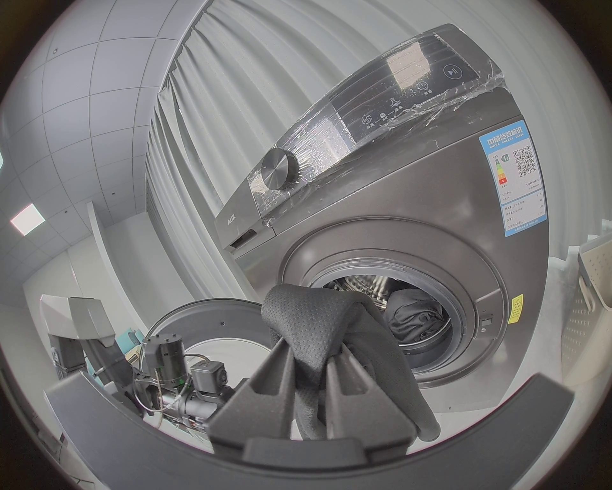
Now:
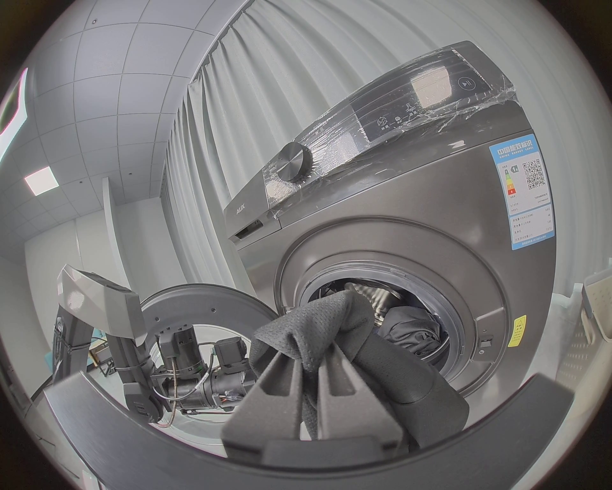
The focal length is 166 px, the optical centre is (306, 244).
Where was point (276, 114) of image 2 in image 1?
[252, 111]
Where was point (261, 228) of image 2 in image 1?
[256, 237]
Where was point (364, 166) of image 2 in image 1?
[353, 167]
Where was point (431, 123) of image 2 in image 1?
[418, 118]
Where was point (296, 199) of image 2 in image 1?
[287, 206]
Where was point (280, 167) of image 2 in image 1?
[266, 176]
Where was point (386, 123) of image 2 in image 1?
[370, 121]
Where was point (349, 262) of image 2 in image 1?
[347, 261]
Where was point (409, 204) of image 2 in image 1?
[402, 201]
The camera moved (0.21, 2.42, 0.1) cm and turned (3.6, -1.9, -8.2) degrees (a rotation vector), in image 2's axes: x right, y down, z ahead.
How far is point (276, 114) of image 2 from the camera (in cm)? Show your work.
Same point in image 1: (252, 111)
Lens distortion: too large to triangulate
Estimated depth ≈ 82.0 cm
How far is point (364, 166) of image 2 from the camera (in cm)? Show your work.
Same point in image 1: (353, 167)
Lens distortion: too large to triangulate
Estimated depth ≈ 18.0 cm
